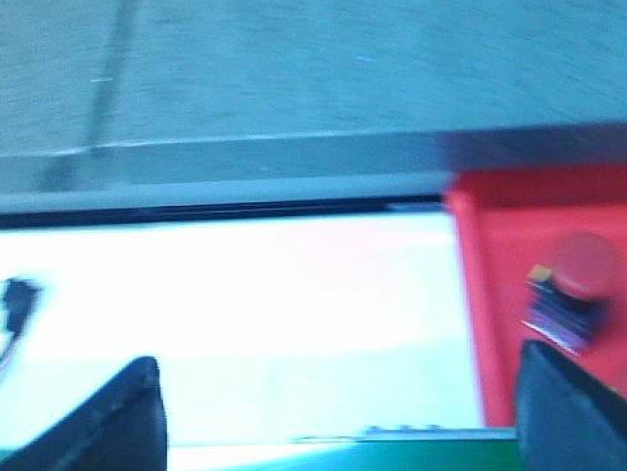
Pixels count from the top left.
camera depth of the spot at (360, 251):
16.9 inches.
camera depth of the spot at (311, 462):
11.4 inches.
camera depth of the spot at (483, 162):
14.9 inches.
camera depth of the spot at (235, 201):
17.8 inches.
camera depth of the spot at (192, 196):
17.4 inches.
